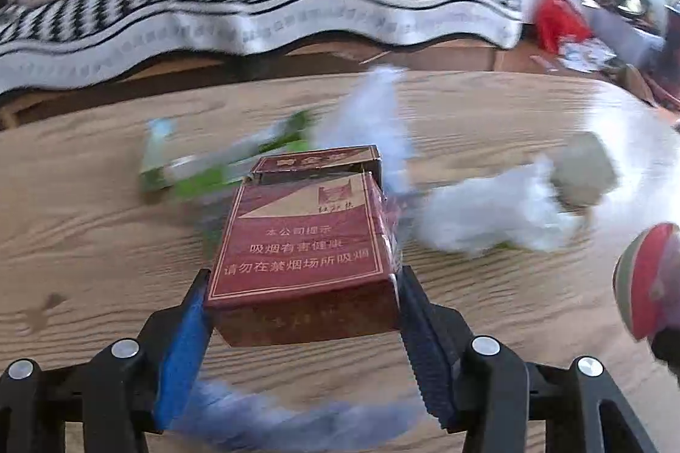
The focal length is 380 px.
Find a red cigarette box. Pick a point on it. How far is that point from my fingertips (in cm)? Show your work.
Where the fingertips would meet: at (300, 279), depth ≈ 13.1 cm
Red cigarette box: at (307, 250), depth ≈ 11.5 cm
Forward = object depth − fingertip depth = 11.5 − 13.1 = -1.6 cm
Right of the fingertips ≈ 0.2 cm
Down from the fingertips ≈ -1.4 cm
Straight-line distance = √(forward² + right² + down²) = √((-1.6)² + 0.2² + (-1.4)²) = 2.1 cm
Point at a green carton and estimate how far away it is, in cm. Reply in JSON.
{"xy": [203, 171], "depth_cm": 26.5}
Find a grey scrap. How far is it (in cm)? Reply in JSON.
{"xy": [584, 177], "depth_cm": 26.0}
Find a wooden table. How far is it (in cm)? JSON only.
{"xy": [14, 250], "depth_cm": 25.4}
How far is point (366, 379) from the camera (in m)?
0.192
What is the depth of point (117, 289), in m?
0.234
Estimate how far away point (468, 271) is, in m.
0.245
